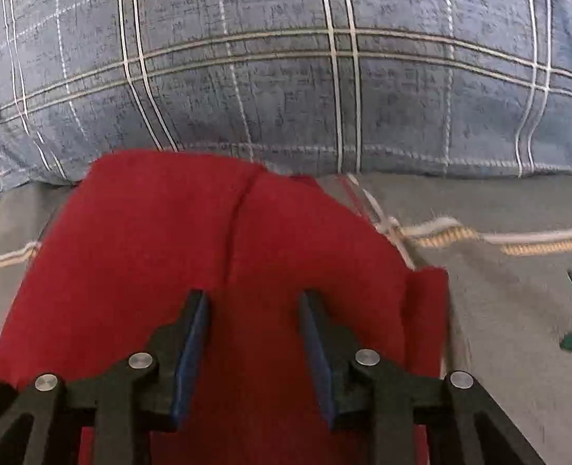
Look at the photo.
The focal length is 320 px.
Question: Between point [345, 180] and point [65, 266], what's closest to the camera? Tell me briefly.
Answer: Point [65, 266], it seems.

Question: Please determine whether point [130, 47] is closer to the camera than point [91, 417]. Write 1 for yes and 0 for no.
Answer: 0

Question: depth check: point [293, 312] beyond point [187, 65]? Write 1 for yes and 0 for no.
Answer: 0

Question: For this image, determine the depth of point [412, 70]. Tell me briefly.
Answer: It's about 18.7 centimetres away.

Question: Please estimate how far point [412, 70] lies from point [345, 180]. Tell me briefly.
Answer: Close to 9.5 centimetres.

